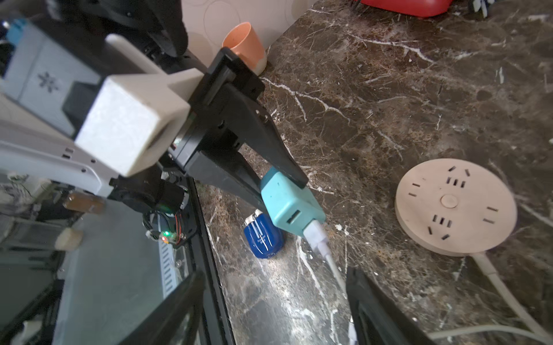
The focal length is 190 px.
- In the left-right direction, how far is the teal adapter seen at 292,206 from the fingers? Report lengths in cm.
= right 1.0
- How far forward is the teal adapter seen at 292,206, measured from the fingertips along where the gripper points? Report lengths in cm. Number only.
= 4.2
